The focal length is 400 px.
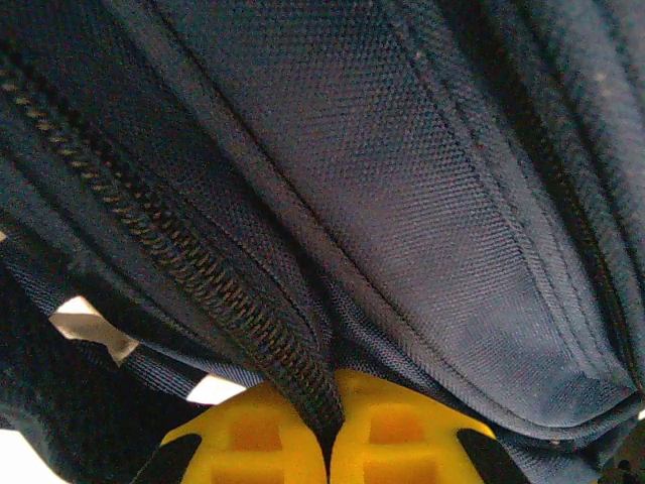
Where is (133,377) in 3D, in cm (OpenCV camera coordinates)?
(-5.1, 3.7, 10.6)

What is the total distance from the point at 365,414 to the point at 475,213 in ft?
0.14

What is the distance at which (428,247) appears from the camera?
0.256 ft

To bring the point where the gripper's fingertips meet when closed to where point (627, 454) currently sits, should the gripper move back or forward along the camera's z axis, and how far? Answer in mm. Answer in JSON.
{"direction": "forward", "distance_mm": 54}

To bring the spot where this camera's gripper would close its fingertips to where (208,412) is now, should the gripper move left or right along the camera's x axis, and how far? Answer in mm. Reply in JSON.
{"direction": "left", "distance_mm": 22}

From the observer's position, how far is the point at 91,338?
4.01 inches

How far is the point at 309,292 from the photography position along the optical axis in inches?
3.24

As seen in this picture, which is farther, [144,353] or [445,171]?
[144,353]

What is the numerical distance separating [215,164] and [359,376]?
0.05 meters

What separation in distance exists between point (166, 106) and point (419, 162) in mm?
44

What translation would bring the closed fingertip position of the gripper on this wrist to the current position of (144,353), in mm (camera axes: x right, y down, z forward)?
(-49, -5, 12)

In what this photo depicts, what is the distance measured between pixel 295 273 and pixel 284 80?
0.04 meters

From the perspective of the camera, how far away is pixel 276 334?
0.230 ft

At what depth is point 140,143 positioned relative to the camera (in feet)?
0.22

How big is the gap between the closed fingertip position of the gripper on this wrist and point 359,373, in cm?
1.1

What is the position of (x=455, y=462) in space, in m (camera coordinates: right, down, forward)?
(0.019, 0.031, 0.056)

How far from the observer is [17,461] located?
0.12 meters

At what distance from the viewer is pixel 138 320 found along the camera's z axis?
9.2 cm

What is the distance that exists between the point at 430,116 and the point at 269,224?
35mm

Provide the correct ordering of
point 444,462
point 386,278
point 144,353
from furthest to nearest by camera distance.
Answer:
1. point 144,353
2. point 386,278
3. point 444,462

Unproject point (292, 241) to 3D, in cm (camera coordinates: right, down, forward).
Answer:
(-0.6, 0.0, 7.9)

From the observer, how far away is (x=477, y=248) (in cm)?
7.8

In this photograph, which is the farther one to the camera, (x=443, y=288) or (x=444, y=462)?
(x=443, y=288)

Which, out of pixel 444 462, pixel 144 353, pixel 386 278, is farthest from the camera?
pixel 144 353

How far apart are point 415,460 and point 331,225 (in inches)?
1.63

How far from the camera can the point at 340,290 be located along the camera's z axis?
0.09 m
